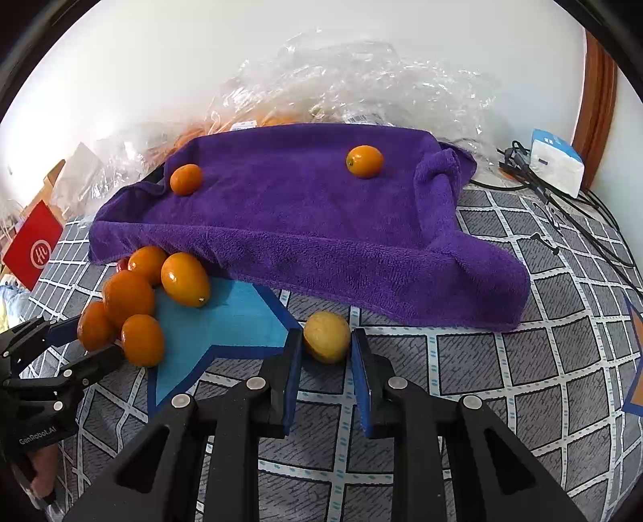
If you measured from the camera, would the purple terry towel or the small yellow fruit near (326, 332) be closer?
Answer: the small yellow fruit
the small yellow fruit near (326, 332), width
Answer: approx. 2 cm
